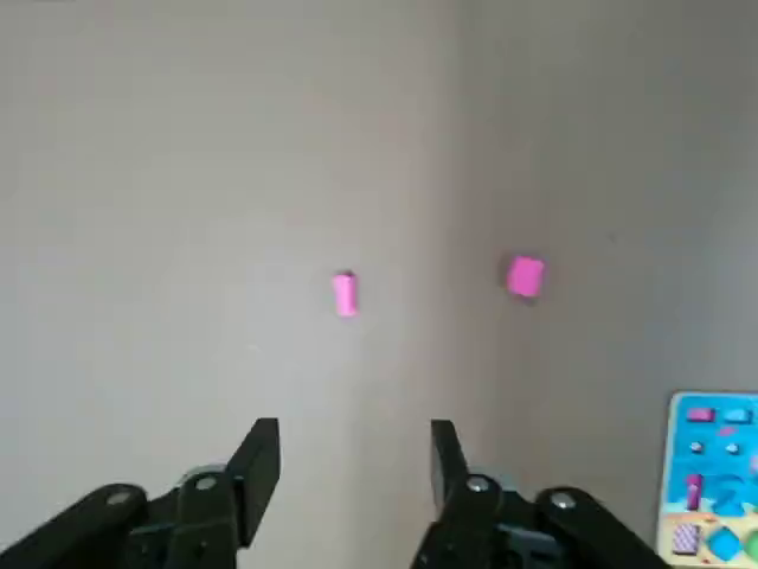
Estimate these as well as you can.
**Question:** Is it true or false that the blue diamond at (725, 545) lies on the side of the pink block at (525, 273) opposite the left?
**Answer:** true

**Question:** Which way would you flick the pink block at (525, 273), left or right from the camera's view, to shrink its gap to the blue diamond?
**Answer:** right

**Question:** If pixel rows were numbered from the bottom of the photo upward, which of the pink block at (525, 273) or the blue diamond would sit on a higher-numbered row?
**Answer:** the pink block

